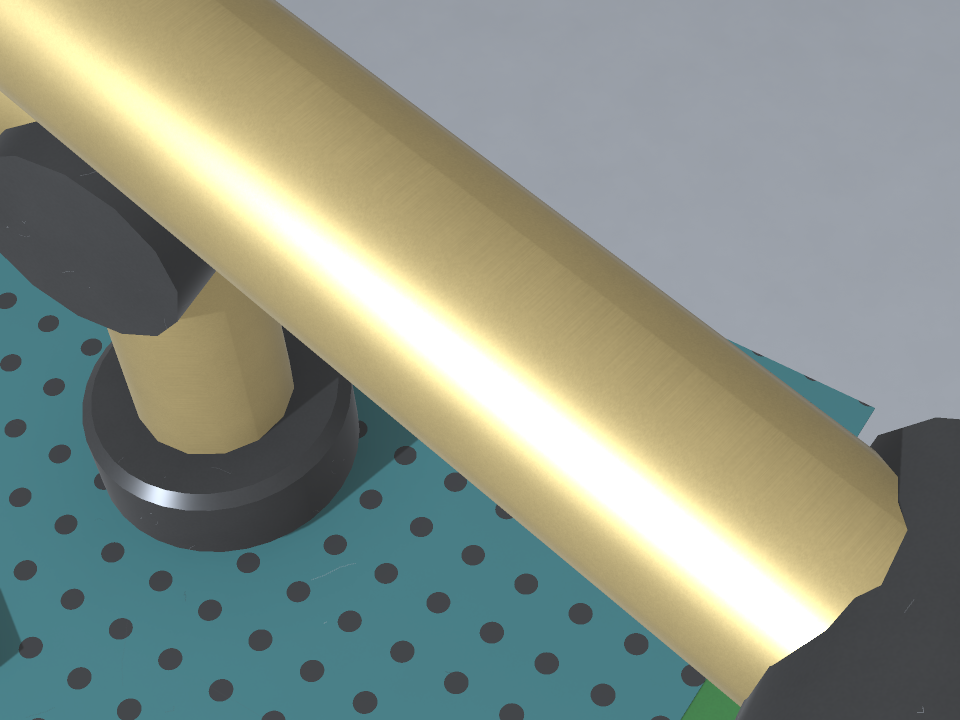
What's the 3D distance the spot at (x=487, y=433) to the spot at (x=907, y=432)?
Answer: Approx. 0.080 m.
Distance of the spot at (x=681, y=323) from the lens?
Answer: Approx. 0.348 m.
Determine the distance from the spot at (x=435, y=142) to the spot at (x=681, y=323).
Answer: Approx. 0.064 m.
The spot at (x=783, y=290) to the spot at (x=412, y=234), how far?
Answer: Approx. 1.245 m.
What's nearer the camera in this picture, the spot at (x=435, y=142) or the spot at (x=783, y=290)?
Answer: The spot at (x=435, y=142).
